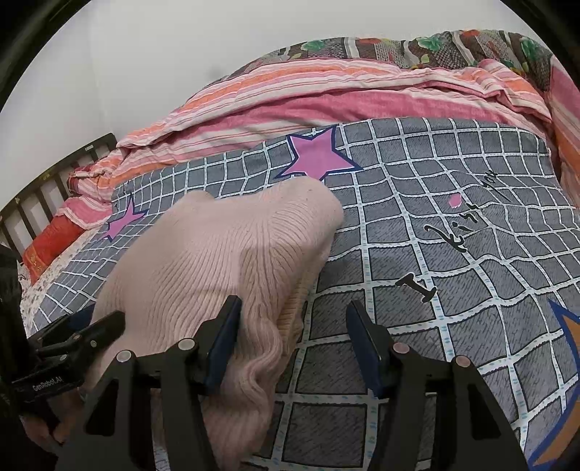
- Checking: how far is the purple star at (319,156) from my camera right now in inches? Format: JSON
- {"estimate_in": 12.1}
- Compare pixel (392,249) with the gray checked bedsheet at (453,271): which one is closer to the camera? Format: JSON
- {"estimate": "gray checked bedsheet at (453,271)"}
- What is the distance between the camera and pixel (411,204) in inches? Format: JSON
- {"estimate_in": 8.2}
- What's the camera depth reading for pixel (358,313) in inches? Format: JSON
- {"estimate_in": 3.9}
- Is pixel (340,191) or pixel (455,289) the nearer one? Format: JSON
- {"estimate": "pixel (455,289)"}
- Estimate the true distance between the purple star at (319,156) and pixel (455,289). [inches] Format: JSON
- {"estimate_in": 10.2}
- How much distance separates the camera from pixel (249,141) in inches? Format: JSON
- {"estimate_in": 14.2}
